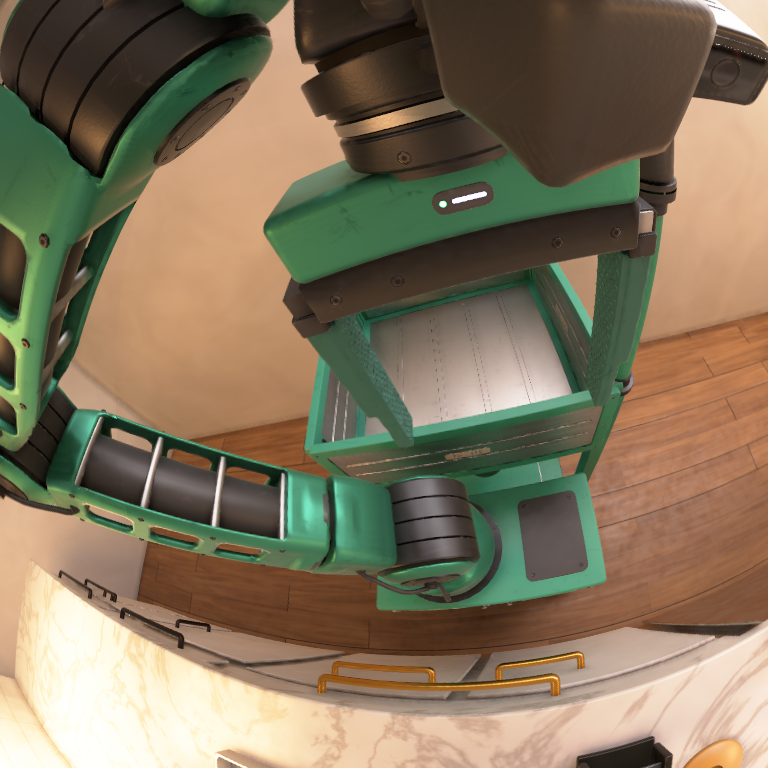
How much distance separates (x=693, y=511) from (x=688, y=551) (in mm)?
165

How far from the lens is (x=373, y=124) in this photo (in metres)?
0.07

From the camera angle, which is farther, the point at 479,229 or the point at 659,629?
the point at 659,629

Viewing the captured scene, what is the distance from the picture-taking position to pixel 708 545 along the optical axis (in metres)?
0.78

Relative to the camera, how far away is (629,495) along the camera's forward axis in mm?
1063

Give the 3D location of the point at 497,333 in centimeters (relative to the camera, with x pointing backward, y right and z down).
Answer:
(-70.2, 24.4, -10.8)

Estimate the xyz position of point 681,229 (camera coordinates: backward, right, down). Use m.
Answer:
(-0.900, 1.191, -0.619)

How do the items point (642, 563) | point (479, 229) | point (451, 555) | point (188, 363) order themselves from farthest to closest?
1. point (188, 363)
2. point (642, 563)
3. point (451, 555)
4. point (479, 229)

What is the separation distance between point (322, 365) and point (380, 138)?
538mm

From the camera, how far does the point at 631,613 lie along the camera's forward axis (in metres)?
0.80

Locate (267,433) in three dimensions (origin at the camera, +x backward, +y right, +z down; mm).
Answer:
(-1997, -713, 303)

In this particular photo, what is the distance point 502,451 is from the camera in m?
0.49

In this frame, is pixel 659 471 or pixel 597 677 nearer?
pixel 597 677

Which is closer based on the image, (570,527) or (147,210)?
(570,527)

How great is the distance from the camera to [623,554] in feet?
3.10

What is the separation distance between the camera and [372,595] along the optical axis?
1220mm

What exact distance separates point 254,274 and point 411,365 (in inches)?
31.84

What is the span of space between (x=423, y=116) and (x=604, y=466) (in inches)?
58.47

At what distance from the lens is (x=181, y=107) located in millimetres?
63

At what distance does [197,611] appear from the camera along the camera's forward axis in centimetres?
139.2

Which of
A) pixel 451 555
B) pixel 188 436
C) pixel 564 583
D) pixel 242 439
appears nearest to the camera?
pixel 451 555

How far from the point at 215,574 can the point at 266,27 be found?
2.05 m

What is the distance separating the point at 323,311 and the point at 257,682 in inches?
23.86
